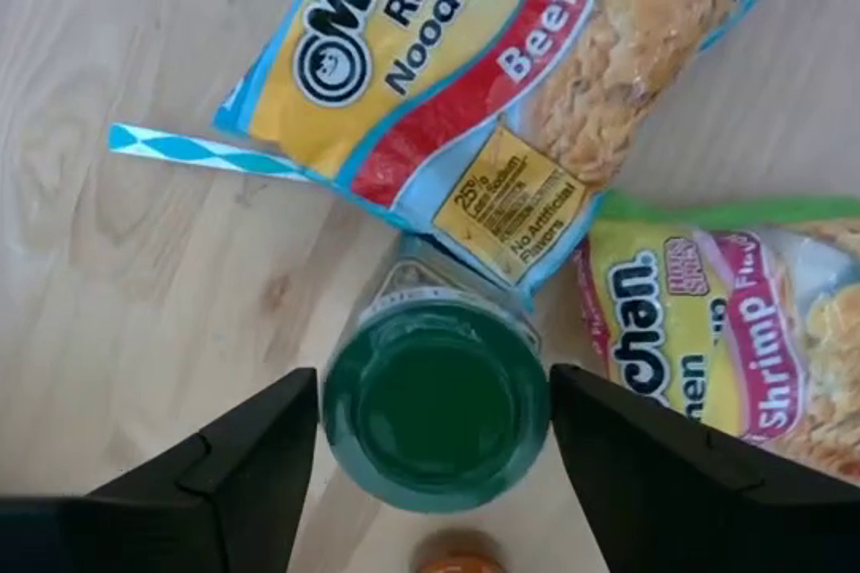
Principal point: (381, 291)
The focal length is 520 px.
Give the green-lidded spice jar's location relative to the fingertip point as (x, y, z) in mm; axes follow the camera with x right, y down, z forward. -1, 0, -21
